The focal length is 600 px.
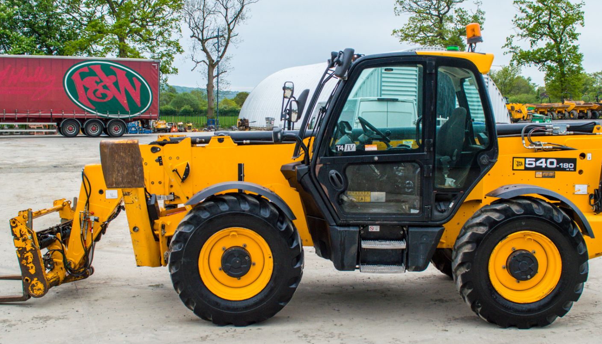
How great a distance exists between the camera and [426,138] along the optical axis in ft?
16.5

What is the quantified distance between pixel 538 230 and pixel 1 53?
1882 inches

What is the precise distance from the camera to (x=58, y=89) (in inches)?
1159

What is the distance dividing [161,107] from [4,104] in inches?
1038

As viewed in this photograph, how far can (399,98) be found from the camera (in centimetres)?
508

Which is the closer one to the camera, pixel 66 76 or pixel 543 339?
pixel 543 339

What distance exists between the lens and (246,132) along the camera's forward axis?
584cm

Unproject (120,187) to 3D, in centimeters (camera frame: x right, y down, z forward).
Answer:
(-163, 14, 542)

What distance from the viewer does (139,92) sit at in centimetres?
3149

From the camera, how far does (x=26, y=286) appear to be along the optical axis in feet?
17.7

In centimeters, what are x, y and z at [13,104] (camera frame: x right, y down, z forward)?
(-1377, -325, 2880)

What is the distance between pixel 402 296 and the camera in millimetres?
6103

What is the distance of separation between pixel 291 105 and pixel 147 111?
93.4 feet

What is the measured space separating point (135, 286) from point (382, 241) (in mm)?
2793

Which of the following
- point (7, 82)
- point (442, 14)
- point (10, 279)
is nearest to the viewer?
point (10, 279)

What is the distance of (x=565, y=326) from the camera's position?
16.9ft

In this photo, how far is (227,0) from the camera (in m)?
49.5

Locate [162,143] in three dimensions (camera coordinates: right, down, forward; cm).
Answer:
(-128, -26, 557)

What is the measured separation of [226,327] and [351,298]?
1.49m

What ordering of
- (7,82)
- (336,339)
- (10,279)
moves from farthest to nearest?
(7,82)
(10,279)
(336,339)

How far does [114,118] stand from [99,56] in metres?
13.5

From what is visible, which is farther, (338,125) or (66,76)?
(66,76)

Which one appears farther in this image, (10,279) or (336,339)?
(10,279)
